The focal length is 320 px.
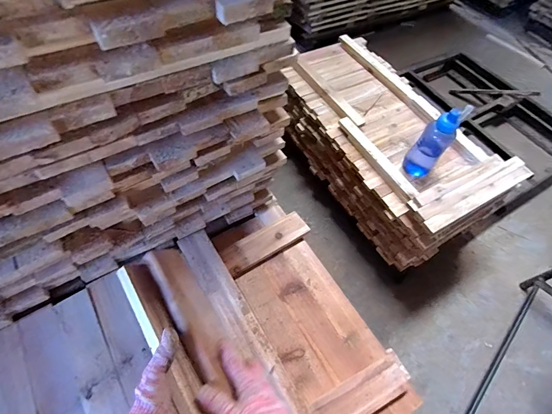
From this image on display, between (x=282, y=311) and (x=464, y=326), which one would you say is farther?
(x=464, y=326)

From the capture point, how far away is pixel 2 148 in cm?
31.4

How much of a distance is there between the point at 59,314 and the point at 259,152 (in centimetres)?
47.8

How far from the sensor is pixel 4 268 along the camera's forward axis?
47.1 cm

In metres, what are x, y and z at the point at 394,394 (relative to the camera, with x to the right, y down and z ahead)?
(0.213, 0.337, 0.568)

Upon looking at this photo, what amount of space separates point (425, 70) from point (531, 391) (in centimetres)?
199.1

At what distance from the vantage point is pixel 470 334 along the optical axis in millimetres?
1306

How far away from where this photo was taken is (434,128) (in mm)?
1009

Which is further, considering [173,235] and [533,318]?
[533,318]

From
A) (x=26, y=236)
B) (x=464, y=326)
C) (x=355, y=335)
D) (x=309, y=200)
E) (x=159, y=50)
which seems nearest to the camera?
(x=159, y=50)

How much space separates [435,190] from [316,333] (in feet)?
2.16

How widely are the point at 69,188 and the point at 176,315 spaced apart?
0.24 metres

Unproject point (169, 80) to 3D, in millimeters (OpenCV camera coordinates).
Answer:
(-127, -151, 377)

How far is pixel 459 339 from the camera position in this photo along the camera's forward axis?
130.1 centimetres

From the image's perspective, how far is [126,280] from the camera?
0.49m

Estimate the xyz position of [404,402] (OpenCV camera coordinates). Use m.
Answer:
(0.233, 0.355, 0.575)

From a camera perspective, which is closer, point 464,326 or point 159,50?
point 159,50

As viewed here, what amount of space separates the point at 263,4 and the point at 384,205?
878mm

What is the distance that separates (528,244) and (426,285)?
0.64 m

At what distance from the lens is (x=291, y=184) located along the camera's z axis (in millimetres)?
1732

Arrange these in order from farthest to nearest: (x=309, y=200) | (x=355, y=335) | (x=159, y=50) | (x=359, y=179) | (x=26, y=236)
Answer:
(x=309, y=200) → (x=359, y=179) → (x=355, y=335) → (x=26, y=236) → (x=159, y=50)

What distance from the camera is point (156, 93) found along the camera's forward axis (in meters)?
0.38

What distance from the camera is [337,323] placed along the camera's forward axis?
2.115ft
